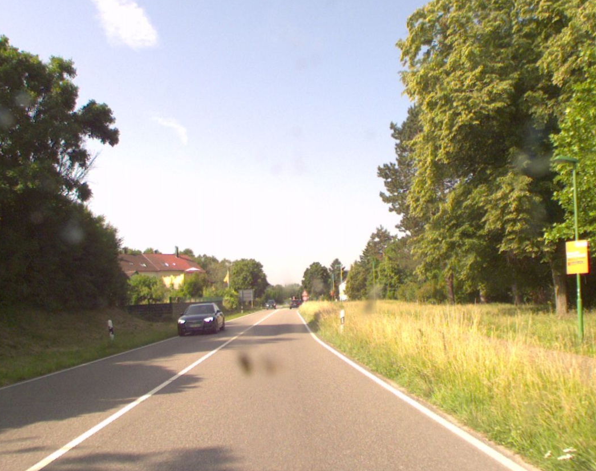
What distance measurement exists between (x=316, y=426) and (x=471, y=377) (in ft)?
7.70

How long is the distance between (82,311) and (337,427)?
81.5 ft

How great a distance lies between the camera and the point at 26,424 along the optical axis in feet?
21.9

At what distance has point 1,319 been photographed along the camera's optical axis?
65.5 feet

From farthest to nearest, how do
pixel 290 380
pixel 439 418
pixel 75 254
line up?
pixel 75 254 → pixel 290 380 → pixel 439 418

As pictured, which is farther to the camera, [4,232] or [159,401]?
[4,232]

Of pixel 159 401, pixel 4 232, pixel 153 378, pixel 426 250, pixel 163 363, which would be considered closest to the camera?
pixel 159 401

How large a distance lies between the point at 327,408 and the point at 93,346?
14.7m

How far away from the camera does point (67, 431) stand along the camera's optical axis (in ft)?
20.3

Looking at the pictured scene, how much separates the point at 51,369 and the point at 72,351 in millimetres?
4491

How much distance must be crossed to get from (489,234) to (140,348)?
20.5 m

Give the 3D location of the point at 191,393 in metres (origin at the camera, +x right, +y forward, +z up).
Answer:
(-1.75, 8.69, -2.54)

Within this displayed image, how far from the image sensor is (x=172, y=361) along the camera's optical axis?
44.3ft

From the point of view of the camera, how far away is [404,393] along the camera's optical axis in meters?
8.52

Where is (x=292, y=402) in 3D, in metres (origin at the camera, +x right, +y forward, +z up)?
(-0.10, 7.79, -2.40)

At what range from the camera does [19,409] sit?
7824 mm

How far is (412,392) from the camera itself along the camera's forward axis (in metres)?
8.58

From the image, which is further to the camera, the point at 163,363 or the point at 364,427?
the point at 163,363

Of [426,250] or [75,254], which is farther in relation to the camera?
[426,250]

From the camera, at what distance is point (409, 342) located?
983 centimetres

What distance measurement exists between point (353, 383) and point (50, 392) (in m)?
5.43

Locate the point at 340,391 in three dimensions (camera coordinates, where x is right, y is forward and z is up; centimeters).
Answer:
(65, 862, -246)

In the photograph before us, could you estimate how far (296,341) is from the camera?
1875 centimetres
